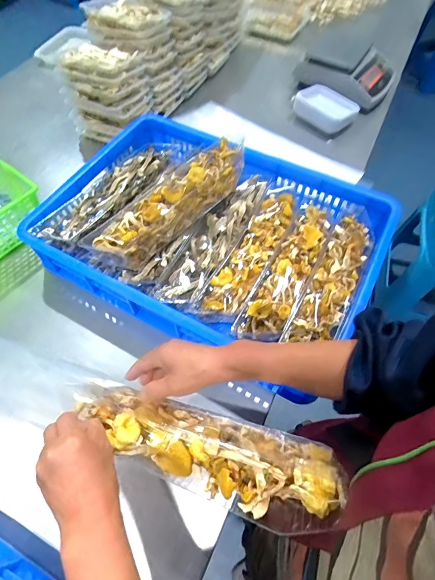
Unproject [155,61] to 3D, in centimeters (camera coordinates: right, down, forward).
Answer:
(-14.9, -55.2, 80.6)

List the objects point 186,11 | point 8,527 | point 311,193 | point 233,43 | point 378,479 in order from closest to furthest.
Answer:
point 378,479 < point 8,527 < point 311,193 < point 186,11 < point 233,43

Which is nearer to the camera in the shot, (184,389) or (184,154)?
(184,389)

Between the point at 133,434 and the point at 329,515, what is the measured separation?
0.694 feet

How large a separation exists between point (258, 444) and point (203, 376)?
0.09 metres

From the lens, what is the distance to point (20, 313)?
2.012ft

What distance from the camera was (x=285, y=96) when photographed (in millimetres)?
1013

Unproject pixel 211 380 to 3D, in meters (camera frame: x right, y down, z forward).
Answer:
(-0.006, 0.100, 0.367)

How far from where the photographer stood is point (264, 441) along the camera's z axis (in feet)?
1.16

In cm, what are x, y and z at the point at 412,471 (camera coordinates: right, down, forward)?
(11.6, 10.8, 19.9)

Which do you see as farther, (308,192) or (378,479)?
(308,192)

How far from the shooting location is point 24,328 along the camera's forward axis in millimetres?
598

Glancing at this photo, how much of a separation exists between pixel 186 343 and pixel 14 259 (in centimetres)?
47.4

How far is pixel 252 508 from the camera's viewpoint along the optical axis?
329mm

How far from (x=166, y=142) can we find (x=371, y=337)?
64.8 cm

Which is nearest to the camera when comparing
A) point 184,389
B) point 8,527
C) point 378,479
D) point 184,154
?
point 378,479

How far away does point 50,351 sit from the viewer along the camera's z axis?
57.8 centimetres

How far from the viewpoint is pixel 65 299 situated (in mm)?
631

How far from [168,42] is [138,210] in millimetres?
549

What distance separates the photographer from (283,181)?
0.70 metres

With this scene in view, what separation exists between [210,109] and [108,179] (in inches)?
16.93

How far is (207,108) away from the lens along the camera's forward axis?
3.050 ft
